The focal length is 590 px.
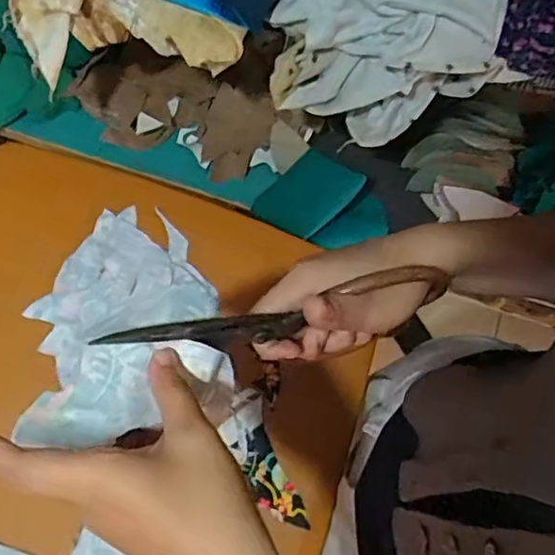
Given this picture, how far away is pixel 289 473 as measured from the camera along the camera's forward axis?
553 mm

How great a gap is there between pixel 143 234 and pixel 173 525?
0.403 m

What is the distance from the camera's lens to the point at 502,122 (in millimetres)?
729

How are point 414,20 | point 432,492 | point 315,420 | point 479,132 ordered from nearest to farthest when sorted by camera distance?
point 432,492, point 414,20, point 315,420, point 479,132

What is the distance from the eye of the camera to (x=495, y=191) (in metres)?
0.758

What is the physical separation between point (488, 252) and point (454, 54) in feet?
0.639

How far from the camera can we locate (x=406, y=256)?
34.3 centimetres

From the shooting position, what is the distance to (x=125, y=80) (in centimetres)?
74.8

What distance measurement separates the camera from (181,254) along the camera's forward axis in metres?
0.609

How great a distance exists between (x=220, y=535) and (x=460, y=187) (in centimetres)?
56.9

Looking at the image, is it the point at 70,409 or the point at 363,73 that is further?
the point at 363,73

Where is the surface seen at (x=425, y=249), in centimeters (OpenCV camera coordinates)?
(8.4, -1.7, 34.7)

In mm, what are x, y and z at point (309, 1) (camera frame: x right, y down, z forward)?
(27, -230, 480)

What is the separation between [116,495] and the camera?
0.246 metres

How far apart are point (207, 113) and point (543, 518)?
25.67 inches

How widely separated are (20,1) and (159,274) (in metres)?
0.296

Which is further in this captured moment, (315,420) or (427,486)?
(315,420)

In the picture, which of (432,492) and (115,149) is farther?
(115,149)

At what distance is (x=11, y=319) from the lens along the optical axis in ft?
2.844

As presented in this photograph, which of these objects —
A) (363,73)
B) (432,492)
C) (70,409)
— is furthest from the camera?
(363,73)

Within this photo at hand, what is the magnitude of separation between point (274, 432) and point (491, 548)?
1.063 feet

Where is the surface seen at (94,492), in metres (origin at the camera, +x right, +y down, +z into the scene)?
(-0.075, 0.088, 0.245)

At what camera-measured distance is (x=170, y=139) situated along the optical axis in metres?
0.763
